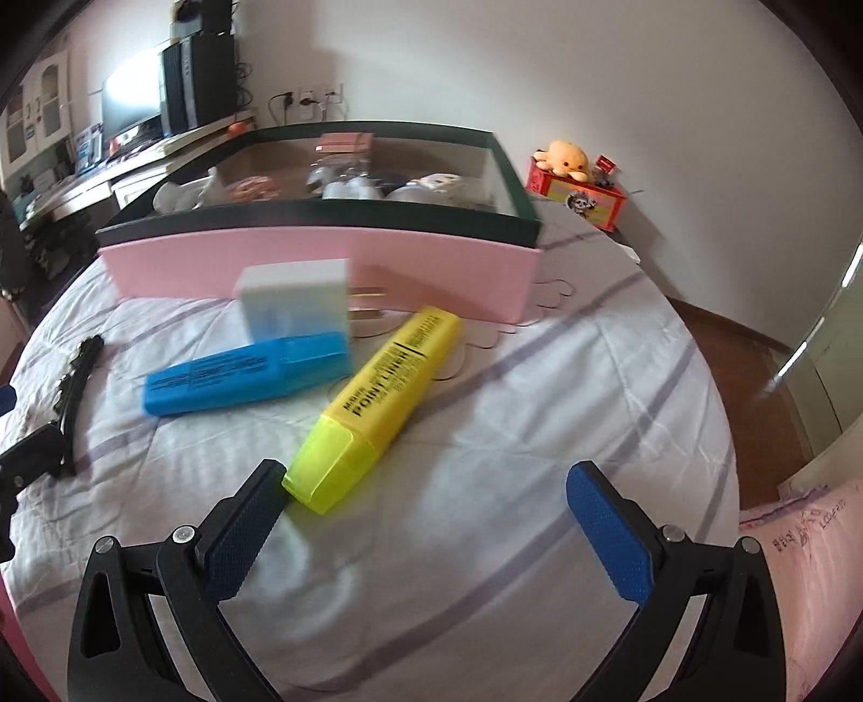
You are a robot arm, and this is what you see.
<question>What's the yellow highlighter's width, in cm?</question>
<answer>approx. 2.4 centimeters</answer>
<question>I need to know which is nearer the camera, the white charger block or the box at (600,206).</question>
<answer>the white charger block</answer>
<question>Can you tell how far the yellow highlighter is from the camera, in cm?</question>
<answer>approx. 10.8 centimeters</answer>
